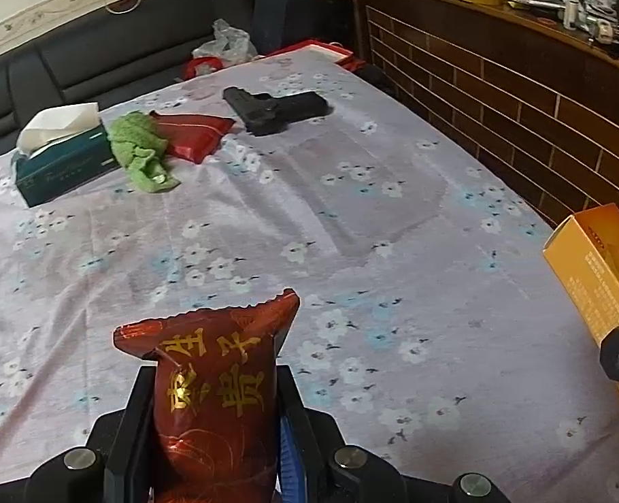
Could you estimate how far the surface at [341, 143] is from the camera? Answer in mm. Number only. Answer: 487
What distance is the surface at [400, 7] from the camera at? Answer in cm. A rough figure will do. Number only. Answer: 96
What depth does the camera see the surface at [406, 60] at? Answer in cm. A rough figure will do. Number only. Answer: 106
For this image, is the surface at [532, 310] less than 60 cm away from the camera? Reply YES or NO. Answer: YES
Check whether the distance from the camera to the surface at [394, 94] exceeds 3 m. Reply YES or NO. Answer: NO
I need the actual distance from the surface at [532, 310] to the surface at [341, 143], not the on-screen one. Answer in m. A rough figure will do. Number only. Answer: 0.29
